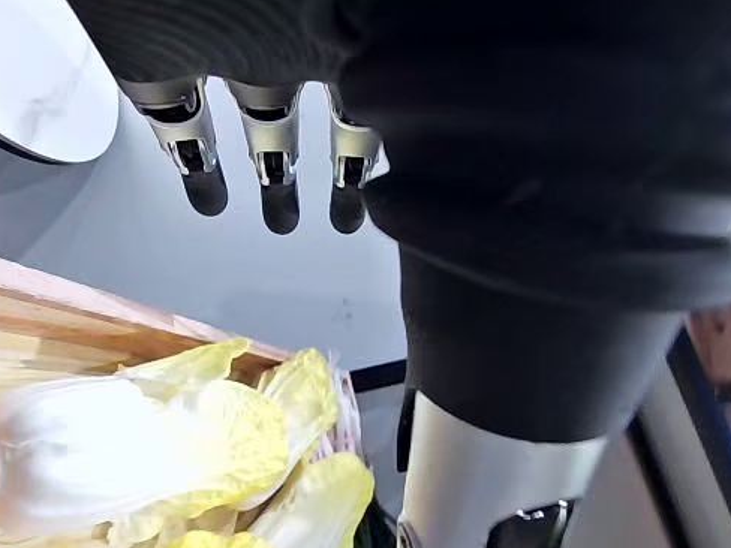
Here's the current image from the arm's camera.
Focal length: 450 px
camera-to-point at (x=562, y=494) minus camera-to-point at (x=517, y=366) in inches?
around 1.2 inches

Is the point at (x=691, y=304) more distant from the camera than 2 inches?
yes

I want to know how far the point at (x=691, y=304) is from the point at (x=620, y=385). Use inches.
around 0.7 inches

Compute the norm of the vector from the point at (x=84, y=211) to the point at (x=562, y=494). Use inches.
around 42.6 inches

